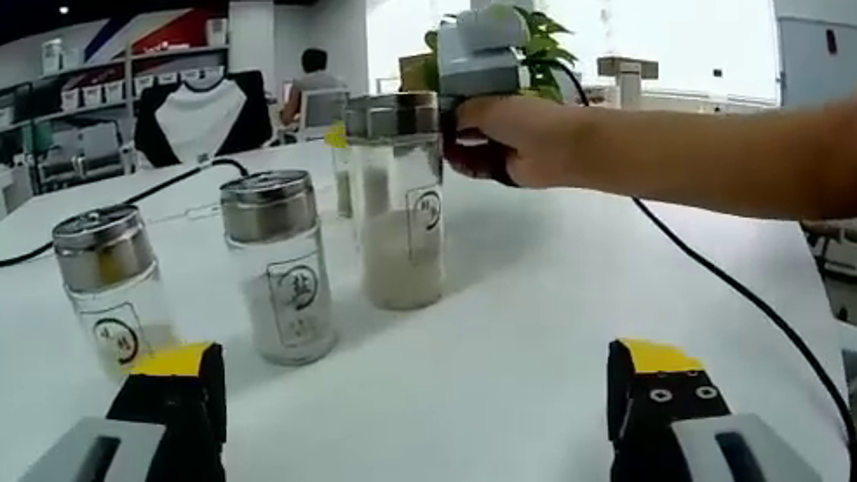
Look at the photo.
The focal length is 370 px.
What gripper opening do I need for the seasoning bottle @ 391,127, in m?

0.049 m

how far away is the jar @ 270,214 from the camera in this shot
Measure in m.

0.144 m

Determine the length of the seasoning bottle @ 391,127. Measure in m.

0.120 m

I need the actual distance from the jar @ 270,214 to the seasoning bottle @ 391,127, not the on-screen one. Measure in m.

0.077 m

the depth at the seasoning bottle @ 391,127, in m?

0.188 m

